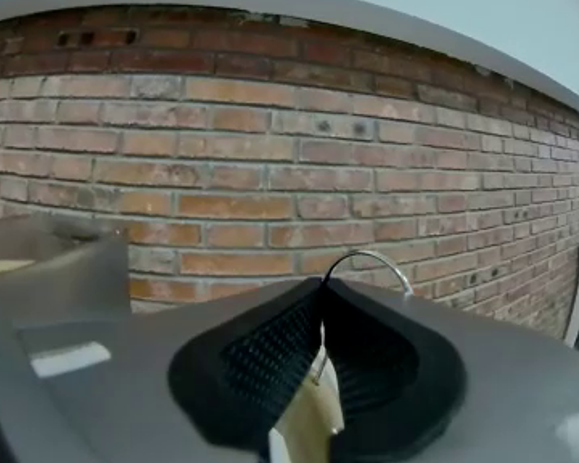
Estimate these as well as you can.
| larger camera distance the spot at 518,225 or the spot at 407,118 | The spot at 518,225 |
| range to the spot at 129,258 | 0.488 m |
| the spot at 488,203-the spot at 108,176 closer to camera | The spot at 108,176 |
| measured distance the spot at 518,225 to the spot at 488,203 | 0.204 m |
